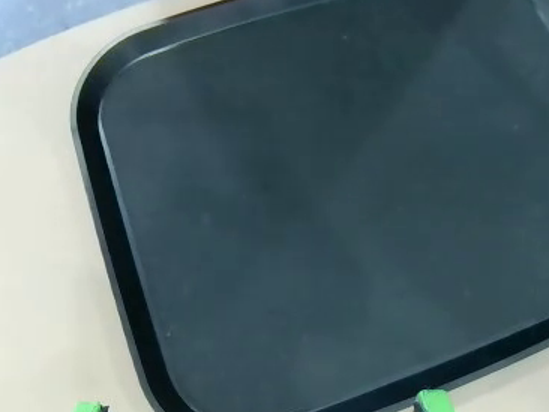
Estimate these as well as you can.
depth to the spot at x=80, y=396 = 11.0 in.
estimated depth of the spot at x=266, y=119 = 12.8 in.
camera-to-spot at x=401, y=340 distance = 11.2 in.
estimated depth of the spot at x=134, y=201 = 12.2 in.
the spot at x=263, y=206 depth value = 12.1 in.
